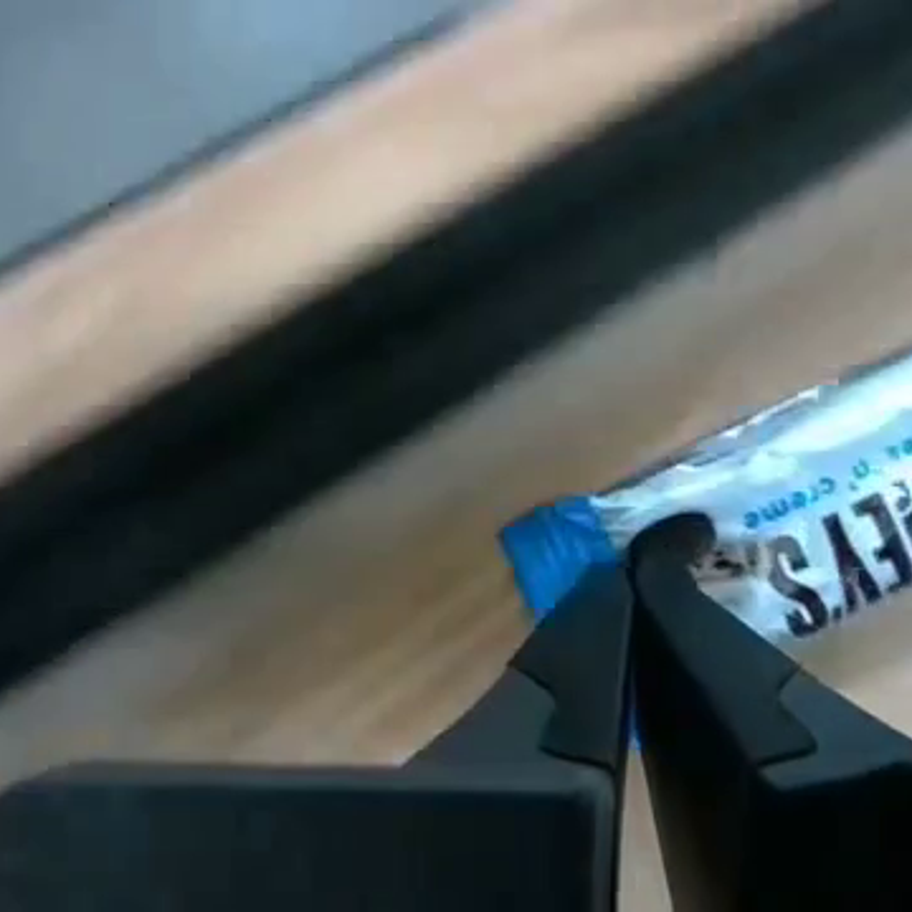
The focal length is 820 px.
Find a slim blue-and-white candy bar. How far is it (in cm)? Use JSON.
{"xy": [905, 459], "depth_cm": 10.0}
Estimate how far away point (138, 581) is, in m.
0.091
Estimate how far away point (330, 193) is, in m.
0.087
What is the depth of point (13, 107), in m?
0.088
